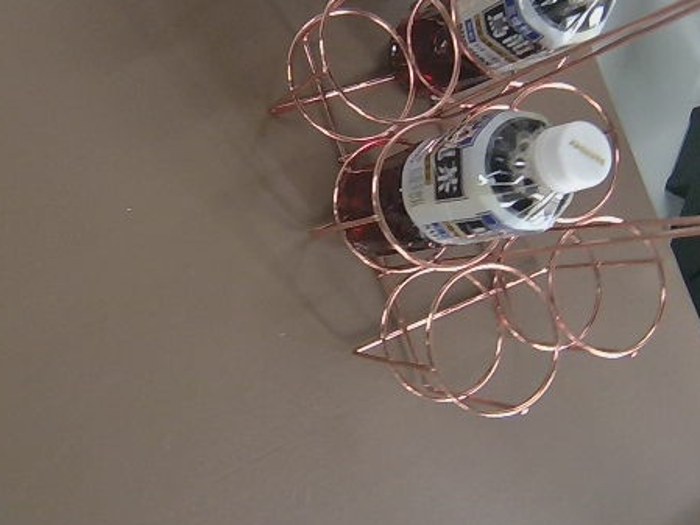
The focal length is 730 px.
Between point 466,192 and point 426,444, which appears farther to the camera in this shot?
point 426,444

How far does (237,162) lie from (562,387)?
0.312 meters

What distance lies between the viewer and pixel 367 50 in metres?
0.528

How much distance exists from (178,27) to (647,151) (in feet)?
1.688

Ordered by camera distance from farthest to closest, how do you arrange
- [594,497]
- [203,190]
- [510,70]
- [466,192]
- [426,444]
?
[594,497]
[426,444]
[203,190]
[510,70]
[466,192]

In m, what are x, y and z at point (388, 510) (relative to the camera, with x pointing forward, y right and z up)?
(0.527, 0.027, -0.176)

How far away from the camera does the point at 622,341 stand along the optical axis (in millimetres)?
615

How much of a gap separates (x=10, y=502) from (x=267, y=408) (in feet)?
0.545

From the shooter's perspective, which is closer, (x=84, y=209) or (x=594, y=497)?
(x=84, y=209)

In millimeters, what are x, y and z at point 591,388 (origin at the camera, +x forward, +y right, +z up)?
(600, 193, -101)

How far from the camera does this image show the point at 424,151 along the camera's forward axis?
406 mm

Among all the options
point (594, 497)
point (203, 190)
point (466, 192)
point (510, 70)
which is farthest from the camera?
point (594, 497)

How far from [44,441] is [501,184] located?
0.309 meters

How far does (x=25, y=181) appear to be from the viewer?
43.4 centimetres

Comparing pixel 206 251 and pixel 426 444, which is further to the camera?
pixel 426 444

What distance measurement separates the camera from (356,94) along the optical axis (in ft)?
1.720

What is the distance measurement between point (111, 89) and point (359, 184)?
0.173m

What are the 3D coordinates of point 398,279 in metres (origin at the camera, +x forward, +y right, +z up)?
(0.533, 0.035, -0.012)

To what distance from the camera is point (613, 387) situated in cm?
60.9

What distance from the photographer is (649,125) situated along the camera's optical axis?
0.765 meters

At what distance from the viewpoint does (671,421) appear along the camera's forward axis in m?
0.632

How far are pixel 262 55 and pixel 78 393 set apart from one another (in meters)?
0.255

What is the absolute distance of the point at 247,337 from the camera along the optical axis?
1.603ft
